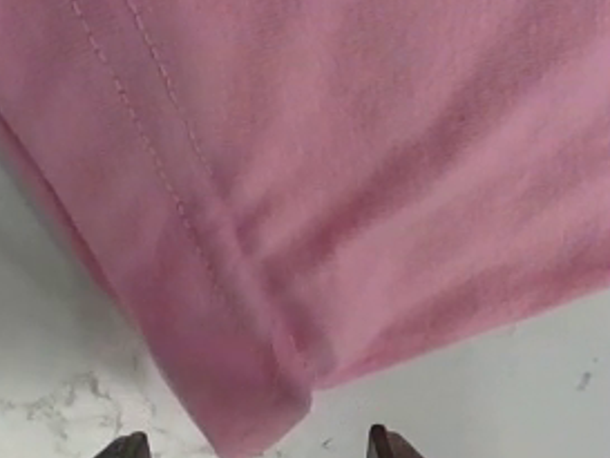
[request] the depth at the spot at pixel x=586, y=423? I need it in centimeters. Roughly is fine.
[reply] As far as I can tell, the spot at pixel x=586, y=423 is 20 cm from the camera.
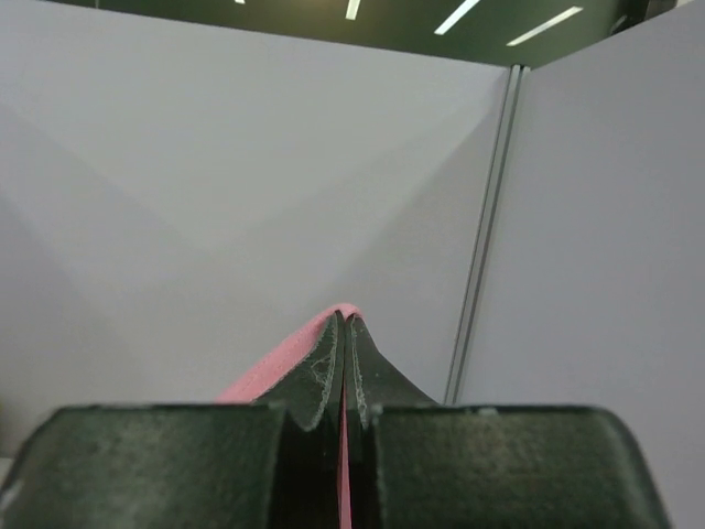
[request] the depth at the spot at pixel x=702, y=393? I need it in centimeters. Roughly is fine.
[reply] As far as I can tell, the spot at pixel x=702, y=393 is 41 cm from the camera.
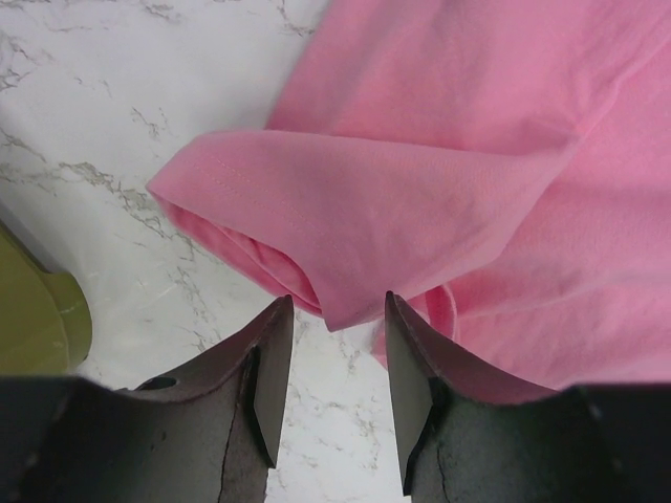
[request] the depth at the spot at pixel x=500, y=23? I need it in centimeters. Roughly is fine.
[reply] As far as I can tell, the spot at pixel x=500, y=23 is 16 cm from the camera.
